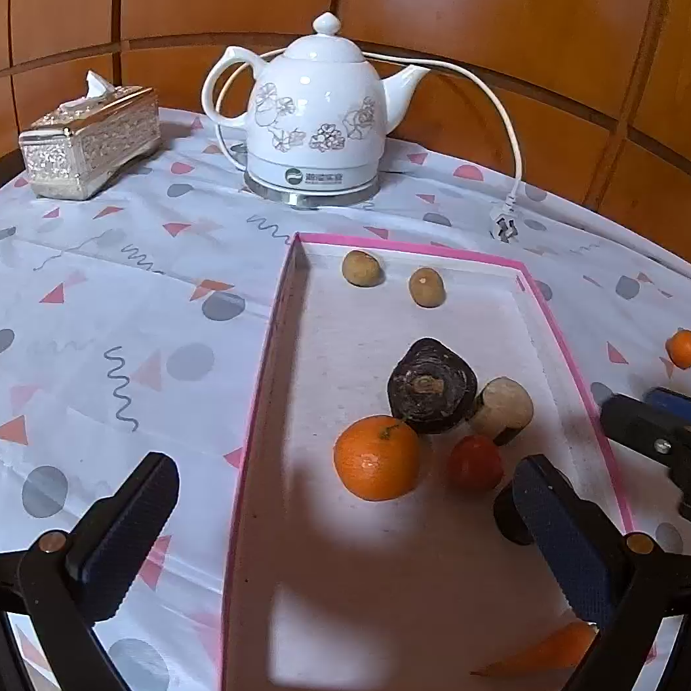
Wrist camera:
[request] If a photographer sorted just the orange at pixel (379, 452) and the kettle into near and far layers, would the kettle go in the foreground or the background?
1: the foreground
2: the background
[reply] 2
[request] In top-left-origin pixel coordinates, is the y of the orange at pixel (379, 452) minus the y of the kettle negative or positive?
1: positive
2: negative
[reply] 1
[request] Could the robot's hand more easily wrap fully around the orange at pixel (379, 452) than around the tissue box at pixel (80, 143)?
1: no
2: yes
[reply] 2
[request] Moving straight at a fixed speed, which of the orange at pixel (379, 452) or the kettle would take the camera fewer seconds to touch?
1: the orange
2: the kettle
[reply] 1
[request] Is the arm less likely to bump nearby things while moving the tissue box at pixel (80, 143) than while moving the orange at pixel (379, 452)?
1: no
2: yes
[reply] 1
